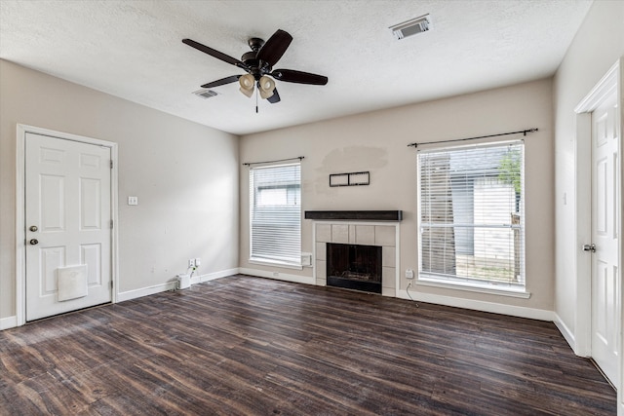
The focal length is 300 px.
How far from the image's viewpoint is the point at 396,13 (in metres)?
2.41

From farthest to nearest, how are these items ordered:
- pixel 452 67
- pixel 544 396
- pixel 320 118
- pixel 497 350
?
pixel 320 118 → pixel 452 67 → pixel 497 350 → pixel 544 396

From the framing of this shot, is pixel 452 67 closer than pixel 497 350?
No

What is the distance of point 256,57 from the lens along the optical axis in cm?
262

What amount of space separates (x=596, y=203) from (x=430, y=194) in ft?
6.12

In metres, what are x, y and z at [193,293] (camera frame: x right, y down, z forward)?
(-1.83, 1.32, 4.65)

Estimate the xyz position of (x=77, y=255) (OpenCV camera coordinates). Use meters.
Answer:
(-2.97, 0.60, 3.81)

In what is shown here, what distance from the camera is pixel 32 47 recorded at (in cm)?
292

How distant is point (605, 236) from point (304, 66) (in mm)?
3085

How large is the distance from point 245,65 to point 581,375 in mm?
3719

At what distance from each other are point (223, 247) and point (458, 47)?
192 inches

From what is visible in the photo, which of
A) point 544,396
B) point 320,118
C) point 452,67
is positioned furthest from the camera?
point 320,118

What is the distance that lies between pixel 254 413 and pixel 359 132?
13.2ft

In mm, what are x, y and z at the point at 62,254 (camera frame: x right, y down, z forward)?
(-3044, 572, 3686)

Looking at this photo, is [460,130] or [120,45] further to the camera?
[460,130]

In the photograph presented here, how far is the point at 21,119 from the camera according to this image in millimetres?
3354

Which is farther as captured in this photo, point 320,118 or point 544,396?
point 320,118

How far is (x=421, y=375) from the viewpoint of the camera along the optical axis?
2.32 meters

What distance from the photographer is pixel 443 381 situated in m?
2.24

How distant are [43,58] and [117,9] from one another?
150 centimetres

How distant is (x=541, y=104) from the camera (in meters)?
3.54

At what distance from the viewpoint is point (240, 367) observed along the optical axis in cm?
245

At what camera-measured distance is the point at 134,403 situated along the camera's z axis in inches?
78.9
